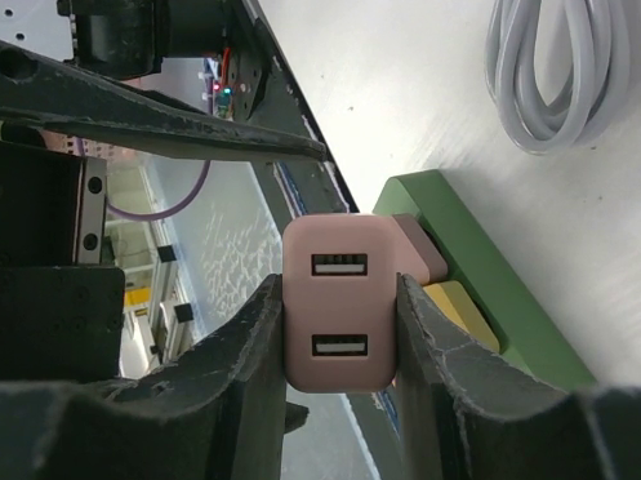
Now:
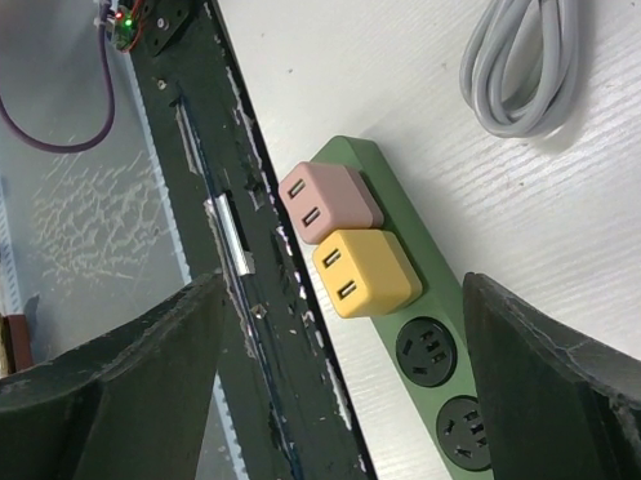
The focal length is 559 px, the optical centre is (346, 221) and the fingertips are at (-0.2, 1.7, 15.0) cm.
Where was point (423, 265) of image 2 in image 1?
[502, 315]
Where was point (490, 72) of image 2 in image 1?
[515, 75]
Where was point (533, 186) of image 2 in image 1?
[613, 201]
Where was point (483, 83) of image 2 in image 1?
[507, 90]
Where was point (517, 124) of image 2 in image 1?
[558, 135]
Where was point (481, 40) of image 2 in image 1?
[497, 40]
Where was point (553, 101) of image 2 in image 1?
[605, 91]
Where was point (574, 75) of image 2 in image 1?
[626, 51]
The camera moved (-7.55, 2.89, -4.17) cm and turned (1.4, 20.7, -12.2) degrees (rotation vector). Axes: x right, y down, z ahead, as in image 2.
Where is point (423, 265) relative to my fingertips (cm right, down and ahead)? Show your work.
In image 1: (502, 315)
Lens distortion: small
Corrected for the turn = (502, 315) rotated by (-1.4, -20.7, 12.2) degrees = (274, 335)
Parallax in x = 274 - 423 = -149 px
Pixels from centre = 274 - 346 = -72 px
Depth = (focal length · move right - pixels from centre · move ahead) / parallax = (559 · (-7.55) - (-72) · (-4.17)) / (-149) = (-4220.45 - 300.24) / (-149) = -4520.69 / (-149) = 30.3 cm
Right of the camera = (x - centre x) · depth / focal length = (423 - 346) · 30.3 / 559 = 4.2 cm
Down from the camera = (y - centre y) · depth / focal length = (265 - 221) · 30.3 / 559 = 2.4 cm
Offset = (right, down, depth) - fingertips = (4.2, 2.4, 30.3) - (-0.2, 1.7, 15.0) = (4.4, 0.7, 15.3) cm
If I closed now, would that point be between the fingertips? no
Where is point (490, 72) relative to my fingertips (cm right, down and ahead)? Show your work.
In image 1: (515, 75)
Lens distortion: small
Corrected for the turn = (515, 75) rotated by (-1.4, -20.7, 12.2) degrees = (333, 112)
Parallax in x = 333 - 490 = -157 px
Pixels from centre = 333 - 346 = -13 px
Depth = (focal length · move right - pixels from centre · move ahead) / parallax = (559 · (-7.55) - (-13) · (-4.17)) / (-157) = (-4220.45 - 54.21) / (-157) = -4274.66 / (-157) = 27.2 cm
Right of the camera = (x - centre x) · depth / focal length = (490 - 346) · 27.2 / 559 = 7.0 cm
Down from the camera = (y - centre y) · depth / focal length = (72 - 221) · 27.2 / 559 = -7.3 cm
Offset = (right, down, depth) - fingertips = (7.0, -7.3, 27.2) - (-0.2, 1.7, 15.0) = (7.2, -9.0, 12.2) cm
If I closed now, would that point be between the fingertips? no
